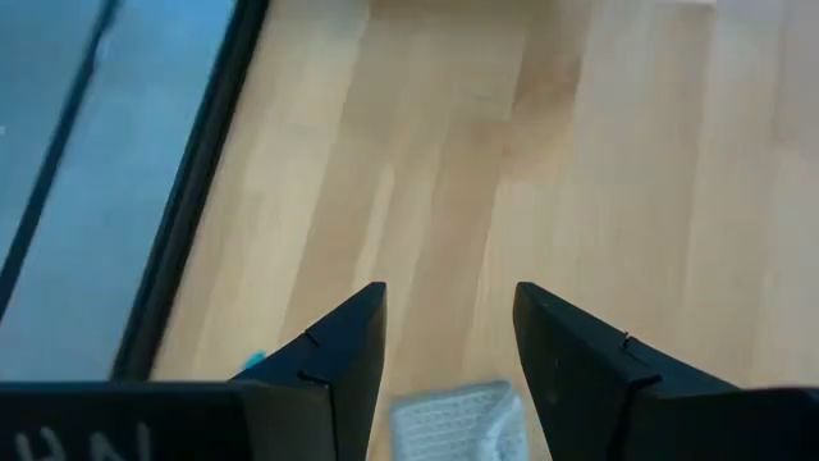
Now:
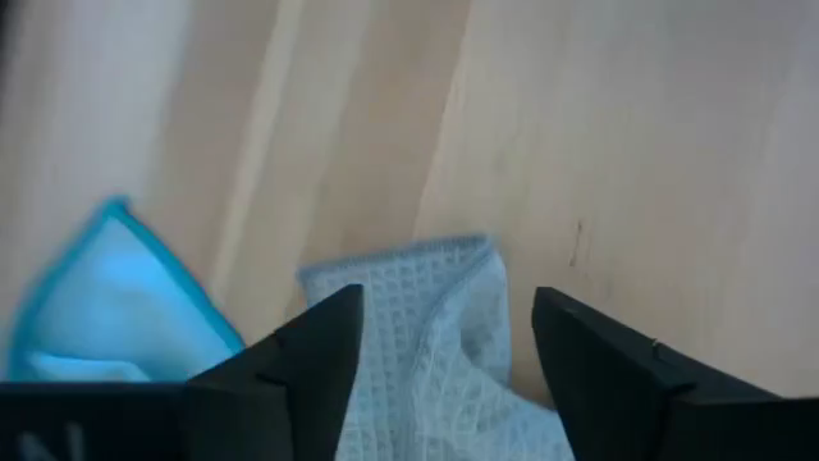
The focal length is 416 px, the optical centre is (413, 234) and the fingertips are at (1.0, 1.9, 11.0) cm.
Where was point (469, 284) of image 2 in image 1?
[500, 419]
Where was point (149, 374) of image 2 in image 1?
out of view
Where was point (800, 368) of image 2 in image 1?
out of view
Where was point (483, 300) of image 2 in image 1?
[510, 428]
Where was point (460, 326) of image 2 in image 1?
[498, 446]
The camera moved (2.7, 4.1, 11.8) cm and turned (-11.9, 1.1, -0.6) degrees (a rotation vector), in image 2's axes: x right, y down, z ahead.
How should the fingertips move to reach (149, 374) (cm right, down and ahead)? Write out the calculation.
Match in image 1: out of view, so can't triangulate
Depth: about 20.4 cm
Right of the camera: about -13.1 cm
Down from the camera: about 7.0 cm
Offset = (right, down, depth) - fingertips = (-13.1, 7.0, 20.4) - (1.0, 1.9, 11.0) = (-14.1, 5.1, 9.4) cm
Would the fingertips close on that exact spot? no
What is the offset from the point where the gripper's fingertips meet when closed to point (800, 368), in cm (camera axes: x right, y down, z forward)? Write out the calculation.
Match in image 1: out of view, so can't triangulate
Depth: about 17.5 cm
Right of the camera: about 16.5 cm
Down from the camera: about 5.7 cm
Offset = (right, down, depth) - fingertips = (16.5, 5.7, 17.5) - (1.0, 1.9, 11.0) = (15.5, 3.8, 6.5) cm
Would the fingertips close on that exact spot? no
